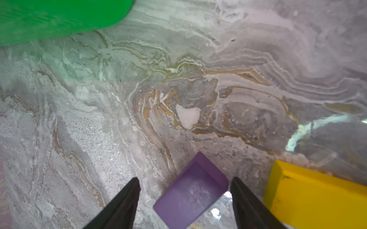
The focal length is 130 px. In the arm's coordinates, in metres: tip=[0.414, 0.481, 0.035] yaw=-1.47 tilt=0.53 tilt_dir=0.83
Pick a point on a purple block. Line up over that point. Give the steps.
Purple block: pixel (192, 196)
Where the gripper would land: (184, 185)
Error right in the picture: about 0.005 m
Error up in the picture: about -0.008 m
Picture right, in the arm's axes = (cos(yaw), sin(yaw)) = (cos(-1.47), sin(-1.47)) = (0.101, -0.995)
Picture up, in the arm's axes = (-sin(yaw), cos(yaw)) = (0.995, 0.101)
Move = error right * picture right + error up * picture up = 0.005 * (0.101, -0.995) + (-0.008) * (0.995, 0.101) = (-0.007, -0.006) m
Goal = tip + move = (0.414, 0.481) + (-0.007, -0.006) = (0.407, 0.475) m
Length of the move = sqrt((-0.007)^2 + (-0.006)^2) = 0.009 m
Already lined up (within 0.02 m)? 0.009 < 0.02, so yes
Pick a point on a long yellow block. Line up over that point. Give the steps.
Long yellow block: pixel (314, 193)
Where the gripper would land: (184, 185)
Error right in the picture: about 0.074 m
Error up in the picture: about 0.012 m (as if seen from straight overhead; perspective puts the point's pixel below the landing spot)
Picture right, in the arm's axes = (cos(yaw), sin(yaw)) = (cos(-1.47), sin(-1.47)) = (0.101, -0.995)
Picture up, in the arm's axes = (-sin(yaw), cos(yaw)) = (0.995, 0.101)
Move = error right * picture right + error up * picture up = 0.074 * (0.101, -0.995) + 0.012 * (0.995, 0.101) = (0.019, -0.072) m
Goal = tip + move = (0.414, 0.481) + (0.019, -0.072) = (0.433, 0.409) m
Length of the move = sqrt(0.019^2 + (-0.072)^2) = 0.074 m
Already lined up (within 0.02 m)? 0.074 >= 0.02, so no
